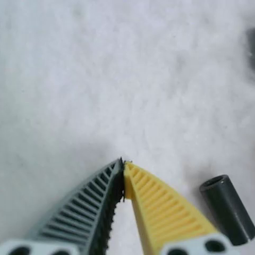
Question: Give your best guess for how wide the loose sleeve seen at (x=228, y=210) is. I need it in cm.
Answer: 1.7 centimeters

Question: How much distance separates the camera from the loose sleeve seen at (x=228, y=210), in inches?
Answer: 5.0 inches

